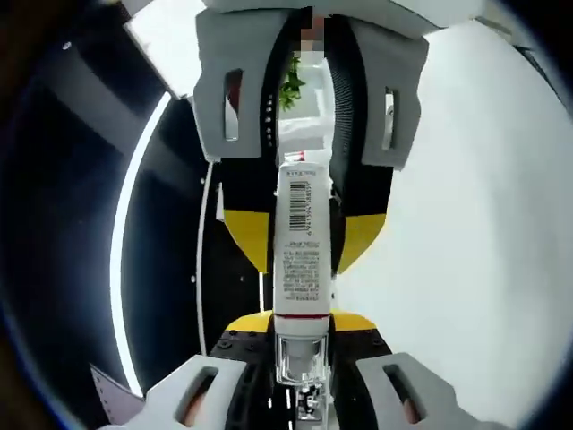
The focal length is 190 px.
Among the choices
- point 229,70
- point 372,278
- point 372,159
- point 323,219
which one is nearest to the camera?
point 229,70

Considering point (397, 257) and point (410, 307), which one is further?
point (397, 257)

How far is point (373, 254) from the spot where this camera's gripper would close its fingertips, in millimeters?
194

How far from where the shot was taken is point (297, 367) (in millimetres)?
80

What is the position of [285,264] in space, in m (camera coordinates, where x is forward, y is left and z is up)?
(0.089, 0.005, -0.018)

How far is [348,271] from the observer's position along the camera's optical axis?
45.8 cm

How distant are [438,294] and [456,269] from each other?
3.1cm

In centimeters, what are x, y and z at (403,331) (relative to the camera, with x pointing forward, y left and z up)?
(16.3, -12.0, -11.9)

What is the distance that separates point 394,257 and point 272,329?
0.172 metres

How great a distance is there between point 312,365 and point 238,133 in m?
0.114

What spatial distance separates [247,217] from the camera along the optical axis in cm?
8.1

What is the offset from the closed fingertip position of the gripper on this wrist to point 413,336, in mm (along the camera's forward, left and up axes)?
(16, -121, -61)

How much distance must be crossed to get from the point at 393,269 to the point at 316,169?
172mm

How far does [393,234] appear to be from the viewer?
0.203 meters

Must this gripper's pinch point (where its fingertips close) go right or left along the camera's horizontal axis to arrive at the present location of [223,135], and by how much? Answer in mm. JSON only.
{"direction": "left", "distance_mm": 25}

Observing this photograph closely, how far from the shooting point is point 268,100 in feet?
0.184

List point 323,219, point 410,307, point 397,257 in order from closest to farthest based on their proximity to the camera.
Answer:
point 323,219 < point 410,307 < point 397,257

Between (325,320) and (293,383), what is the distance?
4.4 cm

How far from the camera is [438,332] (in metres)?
0.102

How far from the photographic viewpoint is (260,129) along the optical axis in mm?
61

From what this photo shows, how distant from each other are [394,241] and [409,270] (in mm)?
47

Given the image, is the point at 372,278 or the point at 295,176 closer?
the point at 295,176

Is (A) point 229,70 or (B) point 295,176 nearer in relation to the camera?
(A) point 229,70

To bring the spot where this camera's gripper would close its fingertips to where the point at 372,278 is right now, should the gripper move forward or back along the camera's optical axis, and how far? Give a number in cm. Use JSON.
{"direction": "forward", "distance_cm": 15.6}

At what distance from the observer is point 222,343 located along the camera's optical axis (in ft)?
0.222

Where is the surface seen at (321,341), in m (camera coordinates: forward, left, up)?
(0.084, -0.013, -0.060)

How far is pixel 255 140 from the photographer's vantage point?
0.207 ft
